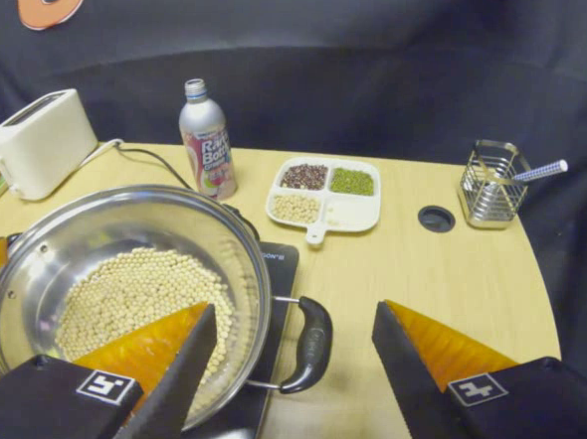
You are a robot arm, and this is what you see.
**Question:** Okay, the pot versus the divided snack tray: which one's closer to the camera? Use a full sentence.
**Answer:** Measured from the camera, the closer of the pot and the divided snack tray is the pot.

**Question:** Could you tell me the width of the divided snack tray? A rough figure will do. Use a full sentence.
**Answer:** Side to side, the width of the divided snack tray is about 16 cm.

